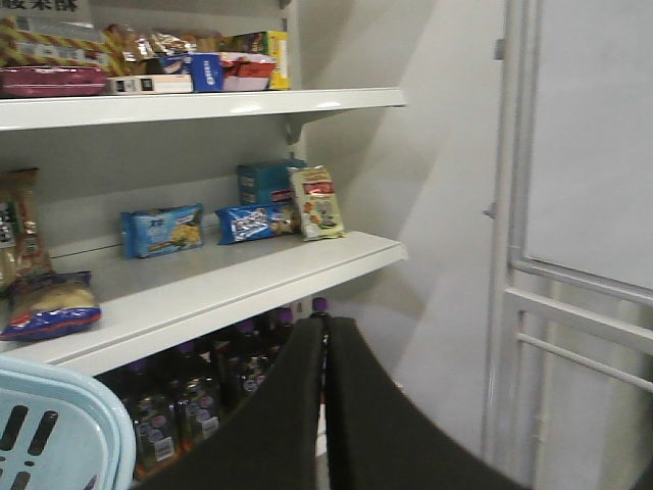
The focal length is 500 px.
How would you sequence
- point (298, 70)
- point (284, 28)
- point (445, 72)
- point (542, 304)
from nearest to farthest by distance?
point (542, 304)
point (445, 72)
point (284, 28)
point (298, 70)

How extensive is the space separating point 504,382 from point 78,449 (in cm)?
53.7

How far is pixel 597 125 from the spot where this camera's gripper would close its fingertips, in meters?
0.520

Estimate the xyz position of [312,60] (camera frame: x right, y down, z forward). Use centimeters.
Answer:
(-3.6, -44.6, 134.0)

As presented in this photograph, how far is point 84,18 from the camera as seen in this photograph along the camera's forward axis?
0.804 m

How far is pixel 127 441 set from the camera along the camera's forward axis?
0.278 metres

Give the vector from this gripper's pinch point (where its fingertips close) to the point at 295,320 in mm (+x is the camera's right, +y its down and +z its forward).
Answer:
(-74, 191, 1084)

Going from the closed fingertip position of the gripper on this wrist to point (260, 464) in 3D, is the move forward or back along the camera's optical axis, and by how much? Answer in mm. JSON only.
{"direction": "back", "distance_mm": 59}

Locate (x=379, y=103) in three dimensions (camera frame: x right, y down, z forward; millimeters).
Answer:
(92, -218, 880)

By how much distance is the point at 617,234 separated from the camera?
0.535 meters

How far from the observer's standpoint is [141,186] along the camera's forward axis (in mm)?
986

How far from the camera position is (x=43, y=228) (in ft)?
2.891

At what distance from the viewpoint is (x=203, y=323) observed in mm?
701

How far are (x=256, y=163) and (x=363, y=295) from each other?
47.9 cm

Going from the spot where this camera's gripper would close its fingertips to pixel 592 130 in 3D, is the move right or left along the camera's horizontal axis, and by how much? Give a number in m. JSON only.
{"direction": "right", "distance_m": 0.282}

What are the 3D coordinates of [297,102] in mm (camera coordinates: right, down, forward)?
(-43, -188, 754)

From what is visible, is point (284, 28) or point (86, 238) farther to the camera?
point (284, 28)

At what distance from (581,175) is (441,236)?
58.1cm

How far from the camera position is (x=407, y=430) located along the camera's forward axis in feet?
0.236

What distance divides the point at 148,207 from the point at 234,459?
3.290 ft

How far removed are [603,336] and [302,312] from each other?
0.793 m

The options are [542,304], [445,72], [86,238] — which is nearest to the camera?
[542,304]

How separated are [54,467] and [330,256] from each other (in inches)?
25.44

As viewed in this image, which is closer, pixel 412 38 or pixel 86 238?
pixel 86 238

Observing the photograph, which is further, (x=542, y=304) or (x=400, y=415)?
(x=542, y=304)

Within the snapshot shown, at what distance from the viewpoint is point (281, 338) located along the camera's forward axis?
3.036ft

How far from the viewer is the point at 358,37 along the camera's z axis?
1.202 metres
